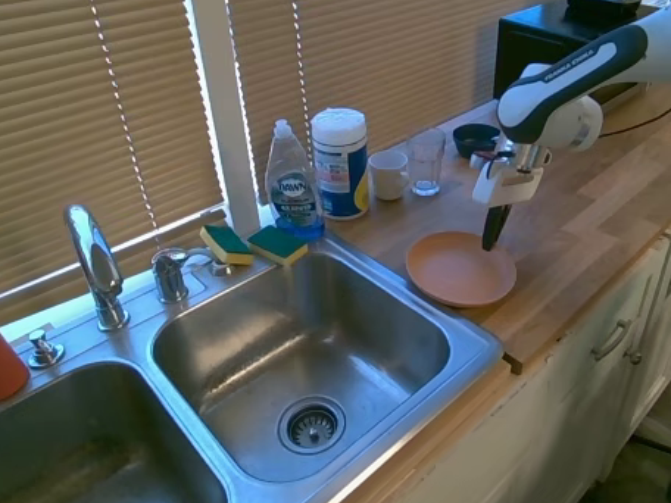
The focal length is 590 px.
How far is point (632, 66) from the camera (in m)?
0.78
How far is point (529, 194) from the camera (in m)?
1.13
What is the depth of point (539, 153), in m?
1.03
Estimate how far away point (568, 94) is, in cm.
83.4
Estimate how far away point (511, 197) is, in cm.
106.4
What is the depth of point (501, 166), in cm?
99.0
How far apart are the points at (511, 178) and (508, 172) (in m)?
0.03
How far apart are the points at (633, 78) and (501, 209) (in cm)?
35.4
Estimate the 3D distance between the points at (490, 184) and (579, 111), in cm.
18.4
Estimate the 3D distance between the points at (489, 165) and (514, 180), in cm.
9.1
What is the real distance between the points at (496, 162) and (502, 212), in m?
0.12
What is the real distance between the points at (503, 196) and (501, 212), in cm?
4.7
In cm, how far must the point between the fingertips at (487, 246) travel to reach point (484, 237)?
2.1
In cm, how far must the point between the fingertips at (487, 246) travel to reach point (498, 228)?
4.4
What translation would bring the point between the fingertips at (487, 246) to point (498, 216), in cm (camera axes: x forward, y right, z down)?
-3.8, 1.2, -5.7
